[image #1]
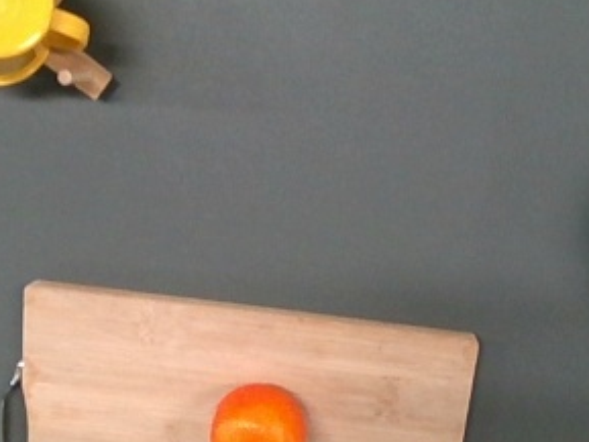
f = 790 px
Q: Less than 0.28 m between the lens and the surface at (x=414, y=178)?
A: No
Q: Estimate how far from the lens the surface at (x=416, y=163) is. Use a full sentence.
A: The surface at (x=416, y=163) sits 0.550 m from the camera.
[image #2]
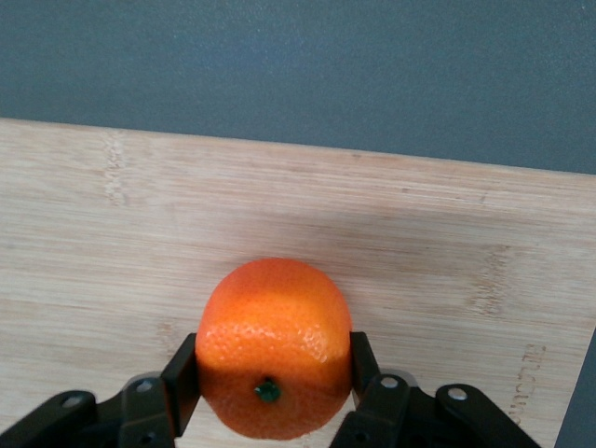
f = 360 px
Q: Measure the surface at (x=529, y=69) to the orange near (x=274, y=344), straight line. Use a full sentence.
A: Between the surface at (x=529, y=69) and the orange near (x=274, y=344), the distance is 0.161 m.
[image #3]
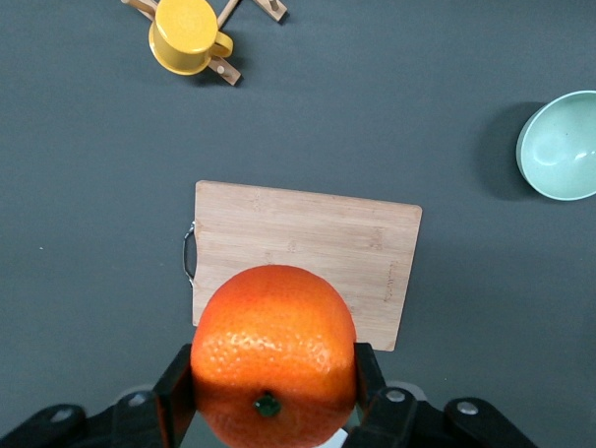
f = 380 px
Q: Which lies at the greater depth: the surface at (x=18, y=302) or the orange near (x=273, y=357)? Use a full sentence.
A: Of the surface at (x=18, y=302) and the orange near (x=273, y=357), the more distant from the viewpoint is the surface at (x=18, y=302).
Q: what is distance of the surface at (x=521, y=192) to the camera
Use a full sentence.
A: From the lens, the surface at (x=521, y=192) is about 0.540 m away.
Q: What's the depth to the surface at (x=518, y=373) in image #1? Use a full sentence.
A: The surface at (x=518, y=373) in image #1 sits 0.568 m from the camera.
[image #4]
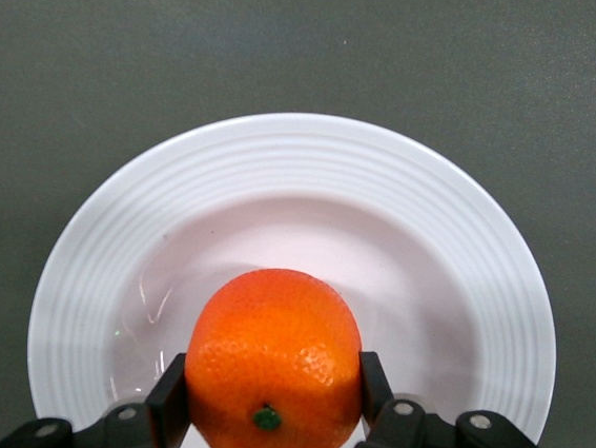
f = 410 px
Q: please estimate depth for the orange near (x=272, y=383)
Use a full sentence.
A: Relative to the camera, the orange near (x=272, y=383) sits at a depth of 0.123 m.
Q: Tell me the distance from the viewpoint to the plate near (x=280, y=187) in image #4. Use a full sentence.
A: The plate near (x=280, y=187) in image #4 has a depth from the camera of 0.164 m.
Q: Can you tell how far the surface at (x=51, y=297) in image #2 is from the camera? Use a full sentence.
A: The surface at (x=51, y=297) in image #2 is at a depth of 0.186 m.
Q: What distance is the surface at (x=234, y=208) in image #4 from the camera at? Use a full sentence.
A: The surface at (x=234, y=208) in image #4 appears at a camera distance of 0.168 m.
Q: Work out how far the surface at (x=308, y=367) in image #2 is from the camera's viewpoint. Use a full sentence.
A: Relative to the camera, the surface at (x=308, y=367) in image #2 sits at a depth of 0.126 m.
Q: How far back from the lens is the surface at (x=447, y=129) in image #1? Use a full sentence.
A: The z-distance from the camera to the surface at (x=447, y=129) in image #1 is 0.545 m.
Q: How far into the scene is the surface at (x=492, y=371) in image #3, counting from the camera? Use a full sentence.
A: The depth at the surface at (x=492, y=371) in image #3 is 0.612 m.
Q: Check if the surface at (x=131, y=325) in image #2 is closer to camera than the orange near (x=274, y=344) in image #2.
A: No
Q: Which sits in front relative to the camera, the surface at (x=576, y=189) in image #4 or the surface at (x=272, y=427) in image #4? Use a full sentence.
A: Weighing the surface at (x=576, y=189) in image #4 against the surface at (x=272, y=427) in image #4 for camera distance, the nearer is the surface at (x=272, y=427) in image #4.
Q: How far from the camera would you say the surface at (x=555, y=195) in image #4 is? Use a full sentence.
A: In camera coordinates, the surface at (x=555, y=195) in image #4 has a depth of 0.186 m.
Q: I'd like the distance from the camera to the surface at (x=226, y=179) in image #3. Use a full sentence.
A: The distance between the lens and the surface at (x=226, y=179) in image #3 is 0.564 m.
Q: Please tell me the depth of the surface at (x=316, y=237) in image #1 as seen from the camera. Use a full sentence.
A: Relative to the camera, the surface at (x=316, y=237) in image #1 sits at a depth of 0.564 m.
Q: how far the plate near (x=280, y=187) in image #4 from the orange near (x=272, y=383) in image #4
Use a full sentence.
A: A string stretched from the plate near (x=280, y=187) in image #4 to the orange near (x=272, y=383) in image #4 would measure 0.075 m.
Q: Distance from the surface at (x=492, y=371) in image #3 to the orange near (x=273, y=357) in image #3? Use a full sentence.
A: A string stretched from the orange near (x=273, y=357) in image #3 to the surface at (x=492, y=371) in image #3 would measure 0.619 m.
